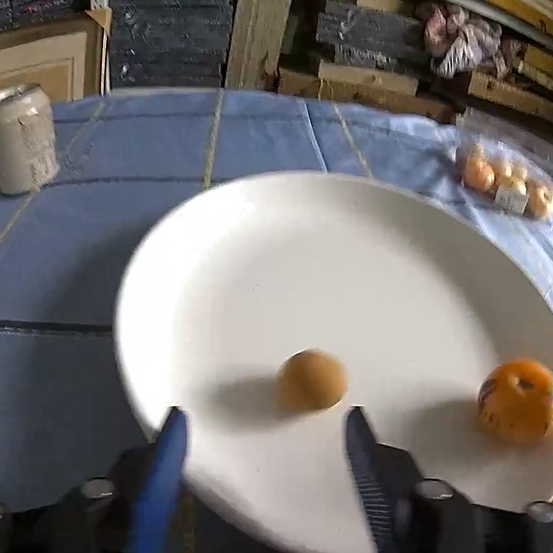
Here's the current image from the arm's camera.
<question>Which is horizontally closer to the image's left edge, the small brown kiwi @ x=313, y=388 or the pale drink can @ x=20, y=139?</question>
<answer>The pale drink can</answer>
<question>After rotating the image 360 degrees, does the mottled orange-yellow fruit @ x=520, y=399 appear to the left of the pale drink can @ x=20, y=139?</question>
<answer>No</answer>
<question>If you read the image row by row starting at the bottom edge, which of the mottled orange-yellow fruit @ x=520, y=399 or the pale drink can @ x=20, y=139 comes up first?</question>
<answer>The mottled orange-yellow fruit</answer>
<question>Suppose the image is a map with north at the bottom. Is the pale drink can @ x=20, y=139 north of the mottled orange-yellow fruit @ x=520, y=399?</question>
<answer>No</answer>
